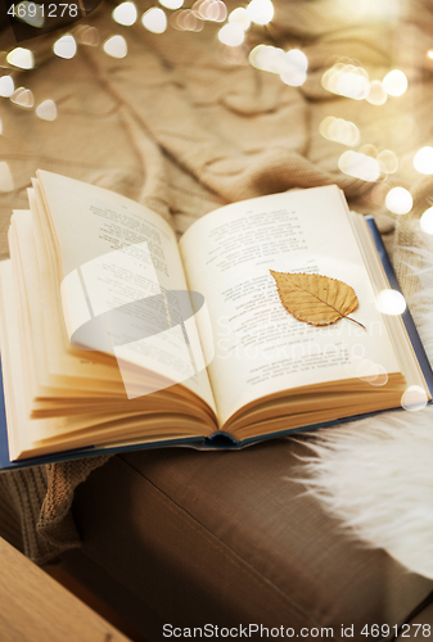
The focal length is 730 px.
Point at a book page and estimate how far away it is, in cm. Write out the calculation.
Position in the image: (260, 310)
Endpoints: (257, 199), (301, 384)
Span in the image = sqrt((301 - 257)^2 + (384 - 199)^2) = 190 px
Real span ≈ 14.5 cm
Distance from the camera = focal length * real span / span in the image = 730 * 14.5 / 190 = 55.7 cm
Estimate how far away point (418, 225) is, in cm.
63.0
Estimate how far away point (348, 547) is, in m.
0.48
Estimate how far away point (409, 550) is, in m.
0.48
